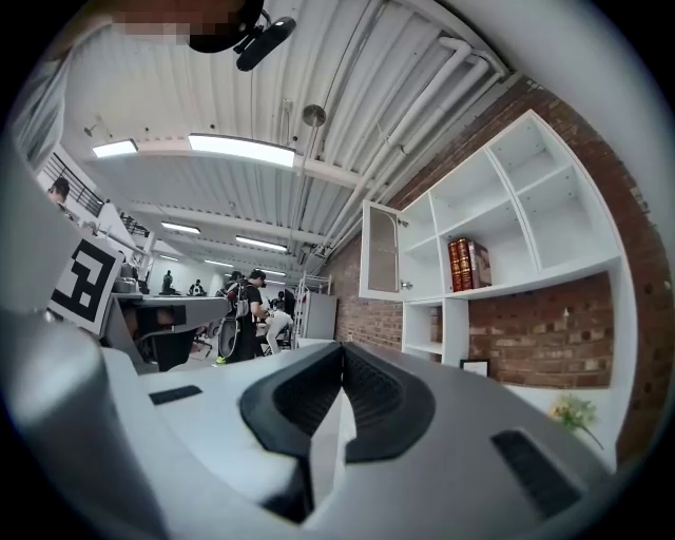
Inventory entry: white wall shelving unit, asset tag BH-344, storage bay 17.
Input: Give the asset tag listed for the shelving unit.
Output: The asset tag listed is BH-344.
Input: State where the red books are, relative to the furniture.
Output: The red books are standing on a shelf of the white cabinet.
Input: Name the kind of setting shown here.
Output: An indoor workshop or lab
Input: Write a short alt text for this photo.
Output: A fisheye view past a gripper's black fingertips shows a white shelving unit against a brick wall, with people working in the background.
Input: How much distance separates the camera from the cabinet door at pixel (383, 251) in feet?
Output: About 3.1 ft
